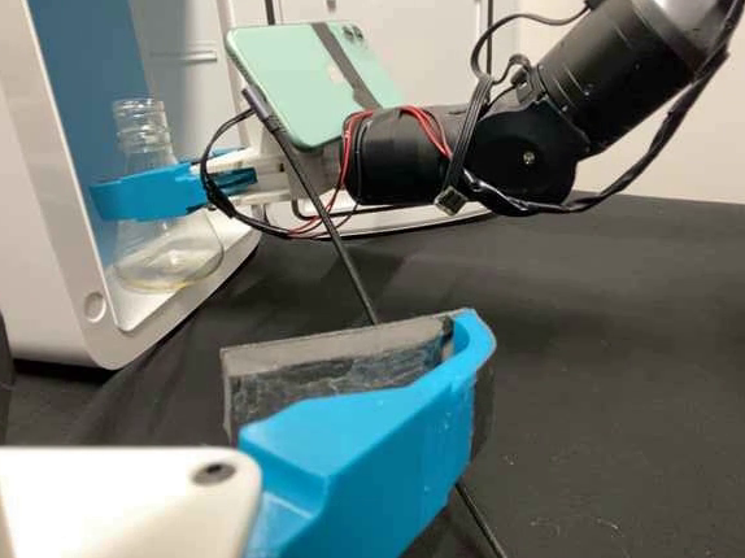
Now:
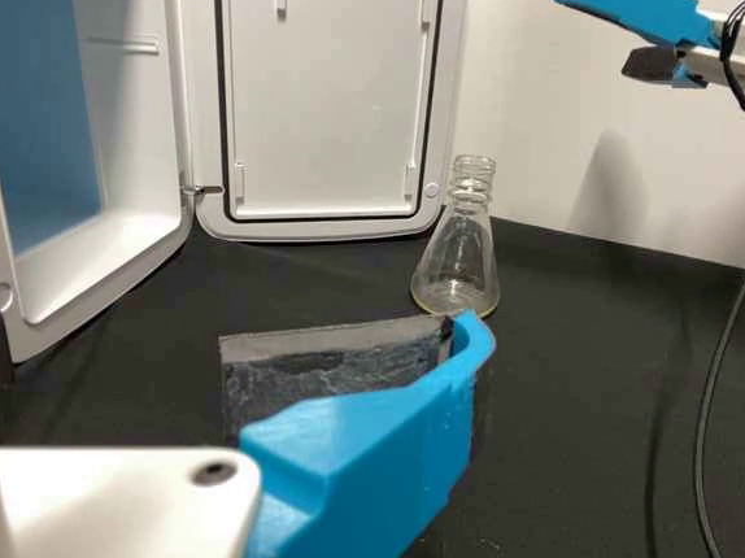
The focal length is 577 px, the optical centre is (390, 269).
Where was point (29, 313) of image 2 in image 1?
[122, 321]
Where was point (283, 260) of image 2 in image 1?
[354, 252]
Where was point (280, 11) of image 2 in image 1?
[330, 1]
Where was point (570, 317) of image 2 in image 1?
[662, 284]
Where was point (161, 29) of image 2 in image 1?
[217, 35]
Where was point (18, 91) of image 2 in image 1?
[92, 110]
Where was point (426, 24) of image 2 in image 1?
out of view
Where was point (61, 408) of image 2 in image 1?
[159, 408]
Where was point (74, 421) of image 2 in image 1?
[172, 420]
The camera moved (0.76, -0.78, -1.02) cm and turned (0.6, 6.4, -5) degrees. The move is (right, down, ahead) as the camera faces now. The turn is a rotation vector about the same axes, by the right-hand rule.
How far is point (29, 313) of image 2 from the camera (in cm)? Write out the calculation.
Same point in image 1: (122, 321)
Lens distortion: small
Corrected for the turn = (122, 321) rotated by (-0.6, -6.4, 5) degrees = (35, 303)
Shift in y = 303 - 313 = -10 px
Pixels from centre = 303 - 269 = 34 px
Depth = (focal length × move down - pixels from centre × move ahead) / shift = (577 × (-0.78) - 34 × (-1.02)) / (-10) = (-450.06 - (-34.68)) / (-10) = -415.38 / (-10) = 41.5 cm
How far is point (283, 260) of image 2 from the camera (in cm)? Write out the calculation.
Same point in image 1: (354, 252)
Lens distortion: small
Corrected for the turn = (354, 252) rotated by (-0.6, -6.4, 5) degrees = (290, 252)
Shift in y = 252 - 260 = -8 px, too small to triangulate
Depth ≈ 57.8 cm
